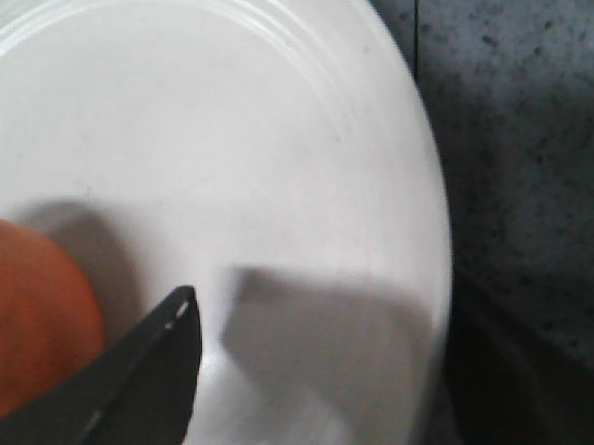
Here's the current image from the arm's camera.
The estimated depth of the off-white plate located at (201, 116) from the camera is 6 in.
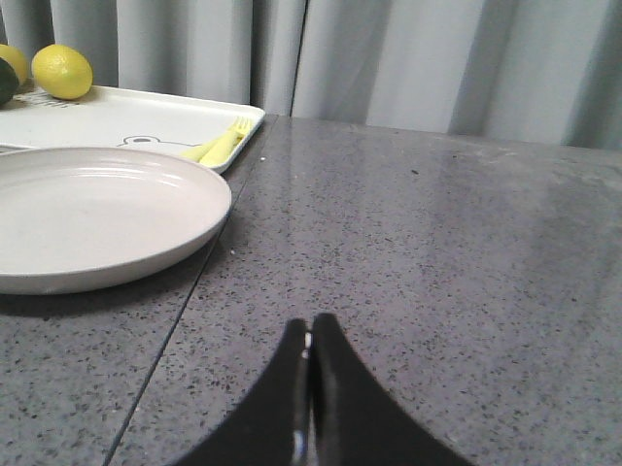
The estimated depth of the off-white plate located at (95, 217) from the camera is 13 in.
